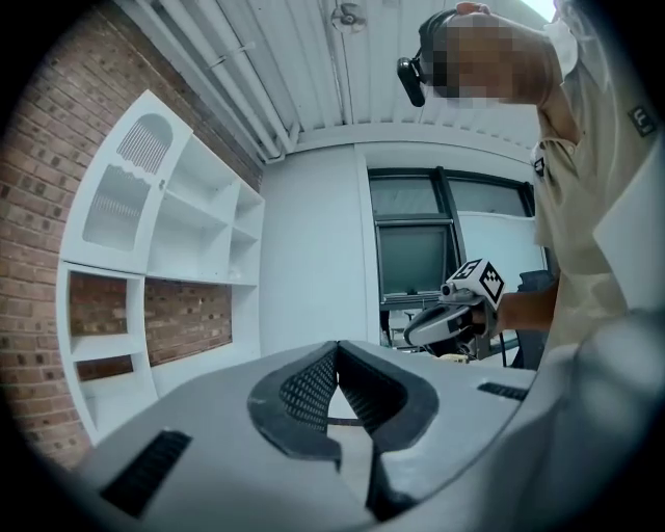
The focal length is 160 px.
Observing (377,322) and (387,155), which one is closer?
(377,322)

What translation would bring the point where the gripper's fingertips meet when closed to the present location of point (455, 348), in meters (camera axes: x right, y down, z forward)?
(0.205, 0.092, 0.107)

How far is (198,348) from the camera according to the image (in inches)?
29.77

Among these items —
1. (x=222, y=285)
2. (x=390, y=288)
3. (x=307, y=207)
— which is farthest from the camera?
(x=390, y=288)

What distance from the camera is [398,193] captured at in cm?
175.7

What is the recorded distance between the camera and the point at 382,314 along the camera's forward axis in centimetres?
151.6

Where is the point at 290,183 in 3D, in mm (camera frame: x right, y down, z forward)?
(-457, -862, 1501)

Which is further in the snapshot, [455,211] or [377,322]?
[455,211]

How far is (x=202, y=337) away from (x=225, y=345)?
0.571ft

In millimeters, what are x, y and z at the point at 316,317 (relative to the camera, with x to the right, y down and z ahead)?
(-145, 420, 1238)

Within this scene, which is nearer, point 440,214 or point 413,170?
point 440,214

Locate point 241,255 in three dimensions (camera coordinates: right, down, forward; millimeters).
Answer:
(-670, -78, 1042)

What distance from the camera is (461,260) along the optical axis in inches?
55.56

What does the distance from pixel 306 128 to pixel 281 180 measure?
27.70 inches

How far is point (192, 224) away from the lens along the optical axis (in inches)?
27.72

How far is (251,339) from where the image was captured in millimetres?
962

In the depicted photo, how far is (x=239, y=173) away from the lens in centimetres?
121.1

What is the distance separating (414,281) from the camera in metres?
1.568

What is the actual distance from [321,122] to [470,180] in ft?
6.881

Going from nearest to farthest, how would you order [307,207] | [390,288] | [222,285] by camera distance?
[222,285] < [307,207] < [390,288]

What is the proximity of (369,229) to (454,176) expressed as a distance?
1.624 metres

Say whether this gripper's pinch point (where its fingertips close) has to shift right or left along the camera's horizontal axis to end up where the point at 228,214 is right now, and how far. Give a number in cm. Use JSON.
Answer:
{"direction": "left", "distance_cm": 62.7}

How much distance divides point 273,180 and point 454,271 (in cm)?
224.2

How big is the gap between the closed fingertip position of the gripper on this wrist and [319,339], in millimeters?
1231

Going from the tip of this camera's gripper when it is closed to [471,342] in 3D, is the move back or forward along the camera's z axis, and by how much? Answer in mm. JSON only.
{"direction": "forward", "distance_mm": 81}

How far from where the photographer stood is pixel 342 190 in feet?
4.617

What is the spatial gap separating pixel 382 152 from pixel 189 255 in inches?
77.65
